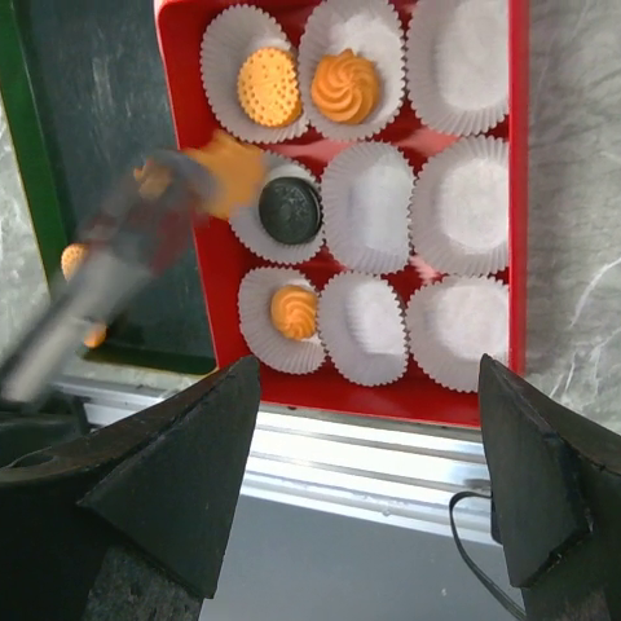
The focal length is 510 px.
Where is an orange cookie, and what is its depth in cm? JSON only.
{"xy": [268, 89], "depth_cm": 32.5}
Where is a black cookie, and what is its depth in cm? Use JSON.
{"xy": [289, 201], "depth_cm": 34.3}
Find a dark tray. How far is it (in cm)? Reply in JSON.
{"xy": [79, 71], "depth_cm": 39.0}
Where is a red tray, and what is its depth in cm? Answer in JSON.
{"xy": [415, 397], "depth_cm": 33.3}
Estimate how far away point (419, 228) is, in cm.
31.3
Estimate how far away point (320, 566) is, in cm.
45.7
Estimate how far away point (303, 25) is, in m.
0.31
